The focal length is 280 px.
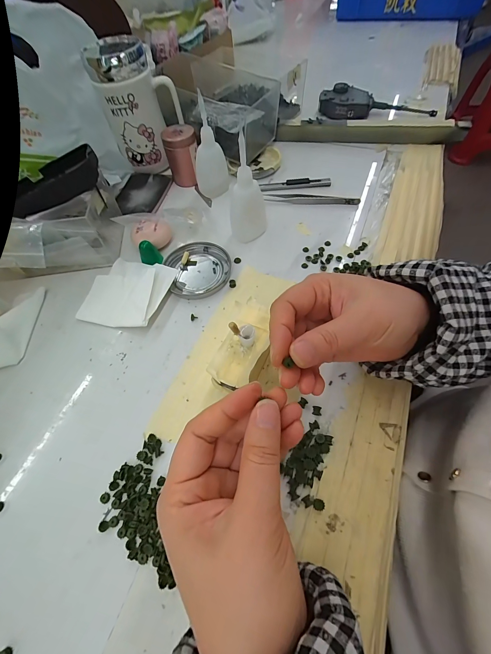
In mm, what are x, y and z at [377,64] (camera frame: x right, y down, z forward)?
(386, -768, 803)

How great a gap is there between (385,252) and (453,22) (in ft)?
2.816

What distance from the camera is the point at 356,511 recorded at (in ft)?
0.647

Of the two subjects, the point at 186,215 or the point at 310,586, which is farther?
the point at 186,215

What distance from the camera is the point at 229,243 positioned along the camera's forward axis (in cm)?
33.8

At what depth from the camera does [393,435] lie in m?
0.219

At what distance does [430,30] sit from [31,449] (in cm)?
121.6

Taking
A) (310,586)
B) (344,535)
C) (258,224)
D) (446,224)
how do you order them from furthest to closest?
(446,224) > (258,224) > (344,535) > (310,586)

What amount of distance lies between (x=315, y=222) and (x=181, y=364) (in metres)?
0.239

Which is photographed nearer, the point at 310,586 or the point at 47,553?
the point at 310,586

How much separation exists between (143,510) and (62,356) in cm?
17.3

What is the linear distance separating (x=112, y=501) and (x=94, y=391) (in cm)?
9.6

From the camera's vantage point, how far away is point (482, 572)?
0.160 meters

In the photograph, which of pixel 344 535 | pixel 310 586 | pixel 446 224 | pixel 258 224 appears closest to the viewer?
pixel 310 586

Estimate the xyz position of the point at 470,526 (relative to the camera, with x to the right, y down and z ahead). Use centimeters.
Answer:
(14.6, 13.0, 17.9)

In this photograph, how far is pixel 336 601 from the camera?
0.417ft

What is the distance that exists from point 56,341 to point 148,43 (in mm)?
486

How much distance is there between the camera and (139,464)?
22.0 centimetres

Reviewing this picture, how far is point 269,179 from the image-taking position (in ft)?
1.318

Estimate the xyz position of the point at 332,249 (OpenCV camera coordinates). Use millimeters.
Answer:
(102, -91, 325)

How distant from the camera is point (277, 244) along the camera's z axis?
337mm

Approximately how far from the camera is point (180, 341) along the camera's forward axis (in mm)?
277

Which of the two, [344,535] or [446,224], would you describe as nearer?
[344,535]
